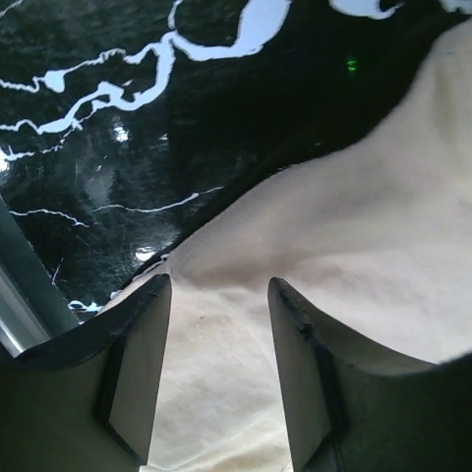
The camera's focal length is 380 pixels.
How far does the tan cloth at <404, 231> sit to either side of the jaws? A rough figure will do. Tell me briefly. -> 73mm right to line up with the tan cloth at <404, 231>.
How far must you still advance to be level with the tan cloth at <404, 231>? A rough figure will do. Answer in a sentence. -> It's 18mm.
